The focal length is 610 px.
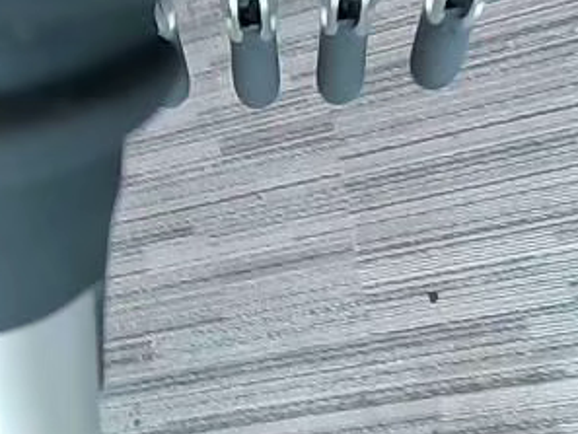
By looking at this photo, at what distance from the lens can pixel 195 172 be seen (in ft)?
2.23

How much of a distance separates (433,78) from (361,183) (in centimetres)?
41.7

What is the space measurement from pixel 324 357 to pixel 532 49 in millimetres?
370

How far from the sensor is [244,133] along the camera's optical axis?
2.231 feet

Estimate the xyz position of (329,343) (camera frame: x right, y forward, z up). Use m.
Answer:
(0.040, 0.614, -0.126)

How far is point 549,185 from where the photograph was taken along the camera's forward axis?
2.011 feet

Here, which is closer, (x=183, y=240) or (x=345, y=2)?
(x=345, y=2)

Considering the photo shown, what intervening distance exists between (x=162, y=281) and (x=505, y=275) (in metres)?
0.34

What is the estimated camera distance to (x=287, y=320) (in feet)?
2.05

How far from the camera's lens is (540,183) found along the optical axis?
61.5 centimetres

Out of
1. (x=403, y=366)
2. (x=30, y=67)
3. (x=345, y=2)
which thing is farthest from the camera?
(x=403, y=366)

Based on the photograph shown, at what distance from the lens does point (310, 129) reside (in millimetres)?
667

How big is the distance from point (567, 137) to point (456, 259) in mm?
157

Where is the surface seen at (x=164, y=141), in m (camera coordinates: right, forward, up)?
(-0.144, 0.697, 0.088)

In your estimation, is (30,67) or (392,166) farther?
(392,166)

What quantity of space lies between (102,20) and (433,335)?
58.8 cm

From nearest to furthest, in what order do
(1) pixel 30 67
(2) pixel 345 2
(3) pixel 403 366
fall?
(1) pixel 30 67, (2) pixel 345 2, (3) pixel 403 366

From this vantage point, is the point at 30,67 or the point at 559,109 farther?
the point at 559,109

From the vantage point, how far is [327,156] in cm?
65.7

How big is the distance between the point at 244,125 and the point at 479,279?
291 millimetres

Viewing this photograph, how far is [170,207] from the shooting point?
676 millimetres

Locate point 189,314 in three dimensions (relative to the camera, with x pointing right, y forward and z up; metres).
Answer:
(-0.106, 0.644, -0.104)

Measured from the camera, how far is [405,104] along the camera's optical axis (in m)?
0.65
